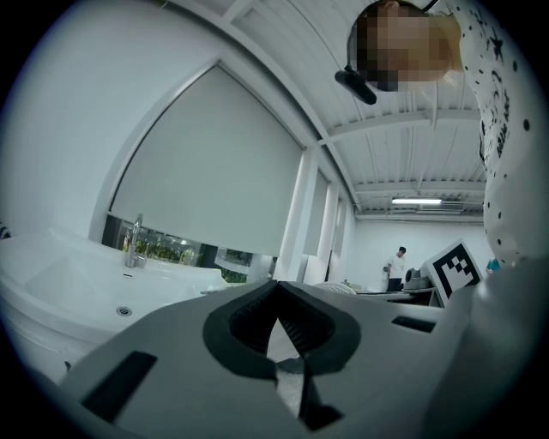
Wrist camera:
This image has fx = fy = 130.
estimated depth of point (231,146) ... 3.2 ft
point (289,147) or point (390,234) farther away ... Point (390,234)
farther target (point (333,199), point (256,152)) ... Point (333,199)
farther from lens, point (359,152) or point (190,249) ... Point (359,152)
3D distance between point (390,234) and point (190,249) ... 15.0 ft
